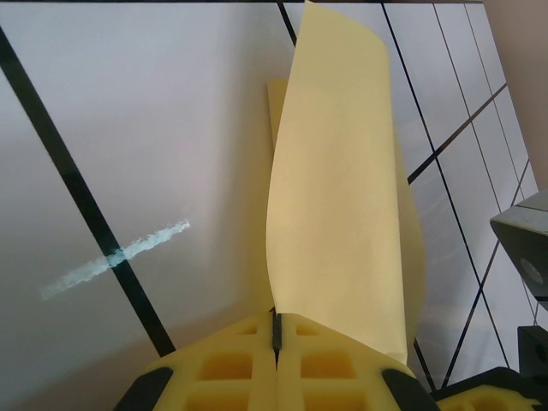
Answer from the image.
[request] distance camera the point at [486, 70]
[A] 0.042 m
[B] 0.086 m
[C] 0.356 m
[D] 0.175 m
[reply] [C] 0.356 m
[request] distance from camera to the point at [93, 136]?
[A] 0.111 m
[B] 0.079 m
[reply] [B] 0.079 m
[request] How much further from the camera does the point at [302, 155] appear to be than the point at [365, 360]?
[A] 0.065 m
[B] 0.215 m
[C] 0.036 m
[D] 0.118 m
[reply] [C] 0.036 m
[request] Calculate the distance from the point at [365, 360] to the point at [302, 155].
[A] 0.059 m
[B] 0.017 m
[C] 0.031 m
[reply] [A] 0.059 m
[request] Depth reading at the point at [69, 303]?
[A] 0.017 m
[B] 0.144 m
[C] 0.034 m
[D] 0.070 m
[reply] [D] 0.070 m
